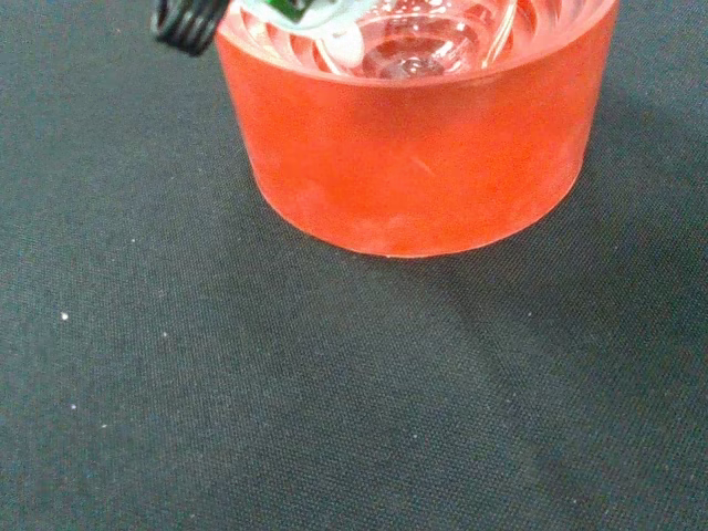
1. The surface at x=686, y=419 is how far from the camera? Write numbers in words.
five inches
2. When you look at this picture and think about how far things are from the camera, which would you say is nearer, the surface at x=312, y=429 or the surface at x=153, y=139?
the surface at x=312, y=429
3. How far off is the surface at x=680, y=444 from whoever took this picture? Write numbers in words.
five inches
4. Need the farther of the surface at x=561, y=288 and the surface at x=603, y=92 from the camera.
the surface at x=603, y=92
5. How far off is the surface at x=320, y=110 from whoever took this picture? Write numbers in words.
five inches
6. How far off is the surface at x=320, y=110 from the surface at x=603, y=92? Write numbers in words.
four inches
